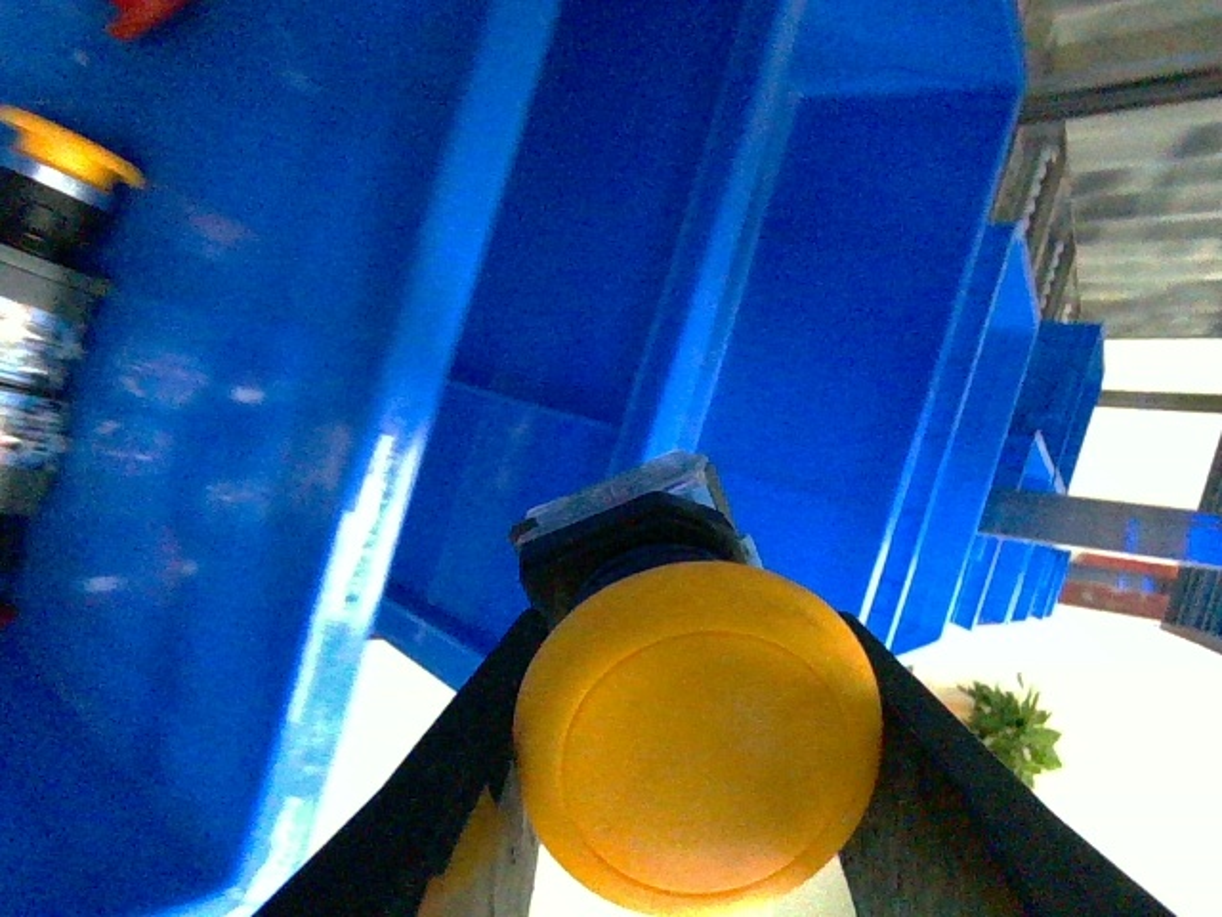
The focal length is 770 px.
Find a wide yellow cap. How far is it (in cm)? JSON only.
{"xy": [697, 725], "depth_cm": 7.3}
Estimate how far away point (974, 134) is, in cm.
53.3
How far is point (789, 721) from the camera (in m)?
0.074
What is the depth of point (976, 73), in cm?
52.5
